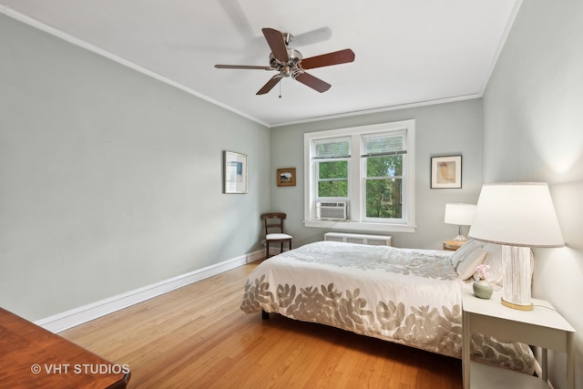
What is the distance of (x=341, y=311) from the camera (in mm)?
2082

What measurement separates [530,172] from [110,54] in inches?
153

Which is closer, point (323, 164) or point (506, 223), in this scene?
point (506, 223)

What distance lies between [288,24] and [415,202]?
3.18 metres

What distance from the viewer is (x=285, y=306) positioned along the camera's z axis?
2316 millimetres

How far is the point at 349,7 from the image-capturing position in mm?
2064

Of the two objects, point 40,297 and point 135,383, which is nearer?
point 135,383

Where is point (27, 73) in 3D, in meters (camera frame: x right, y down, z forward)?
(-2.20, -1.01, 2.18)

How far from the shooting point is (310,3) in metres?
2.01

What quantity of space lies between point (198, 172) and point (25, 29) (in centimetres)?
208

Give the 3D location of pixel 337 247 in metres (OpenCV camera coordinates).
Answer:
(0.55, 0.64, 3.14)

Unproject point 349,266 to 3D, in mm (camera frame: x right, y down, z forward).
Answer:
(509, 634, 2299)

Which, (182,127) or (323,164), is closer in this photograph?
(182,127)

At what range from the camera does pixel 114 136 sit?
2.76m

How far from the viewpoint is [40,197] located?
225 centimetres

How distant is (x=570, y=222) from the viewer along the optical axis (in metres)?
1.29

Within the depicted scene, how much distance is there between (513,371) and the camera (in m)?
1.60

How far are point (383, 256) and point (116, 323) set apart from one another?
2.69m

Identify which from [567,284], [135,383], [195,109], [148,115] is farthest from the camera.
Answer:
[195,109]

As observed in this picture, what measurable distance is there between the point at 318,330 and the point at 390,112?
11.6ft

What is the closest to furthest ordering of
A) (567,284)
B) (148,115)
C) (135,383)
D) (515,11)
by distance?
1. (567,284)
2. (135,383)
3. (515,11)
4. (148,115)

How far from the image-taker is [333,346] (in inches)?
83.0

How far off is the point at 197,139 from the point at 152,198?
1.07 meters
